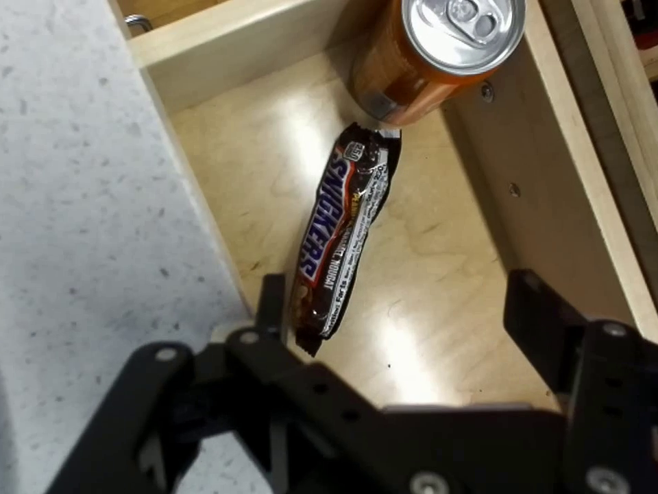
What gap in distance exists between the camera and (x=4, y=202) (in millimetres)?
140

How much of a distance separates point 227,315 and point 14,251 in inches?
2.53

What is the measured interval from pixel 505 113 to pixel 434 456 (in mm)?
231

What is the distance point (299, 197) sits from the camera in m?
0.31

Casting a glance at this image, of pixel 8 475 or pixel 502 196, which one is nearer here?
pixel 8 475

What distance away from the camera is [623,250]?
0.784ft

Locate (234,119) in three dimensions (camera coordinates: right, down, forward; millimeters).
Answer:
(-58, -77, 299)

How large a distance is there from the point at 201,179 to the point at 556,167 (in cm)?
19.3

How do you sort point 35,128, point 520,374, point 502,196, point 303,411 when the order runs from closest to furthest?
point 303,411
point 35,128
point 502,196
point 520,374

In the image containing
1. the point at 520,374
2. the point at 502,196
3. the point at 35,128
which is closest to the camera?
the point at 35,128

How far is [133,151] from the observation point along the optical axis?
0.475ft

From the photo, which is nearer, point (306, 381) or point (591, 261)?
point (306, 381)

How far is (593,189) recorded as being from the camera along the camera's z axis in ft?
0.77

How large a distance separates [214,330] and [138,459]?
0.188 feet

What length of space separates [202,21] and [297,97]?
10.3cm

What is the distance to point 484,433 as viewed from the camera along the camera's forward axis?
0.09 m

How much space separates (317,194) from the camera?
0.921ft

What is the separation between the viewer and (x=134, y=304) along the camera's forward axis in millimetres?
147

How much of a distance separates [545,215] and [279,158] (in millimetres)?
154

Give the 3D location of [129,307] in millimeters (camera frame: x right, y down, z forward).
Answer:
(-60, 18, 147)

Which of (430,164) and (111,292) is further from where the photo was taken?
(430,164)

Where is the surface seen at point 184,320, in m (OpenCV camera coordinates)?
(-0.044, 0.022, 0.150)

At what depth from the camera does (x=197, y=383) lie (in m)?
0.11
